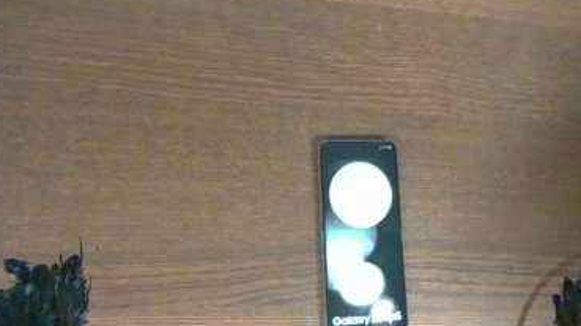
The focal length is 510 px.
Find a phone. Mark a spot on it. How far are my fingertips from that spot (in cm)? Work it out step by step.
Where the fingertips would meet: pixel (326, 303), depth ≈ 9.5 cm
Phone: pixel (359, 192), depth ≈ 44.9 cm
Ahead = object depth − fingertip depth = 44.9 − 9.5 = 35.4 cm
Right of the fingertips ≈ 2.6 cm
Down from the fingertips ≈ 2.8 cm
Total distance = √(ahead² + right² + down²) = √(35.4² + 2.6² + 2.8²) = 35.6 cm
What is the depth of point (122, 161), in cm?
41.5
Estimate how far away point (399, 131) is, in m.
0.48
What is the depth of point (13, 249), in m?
0.38
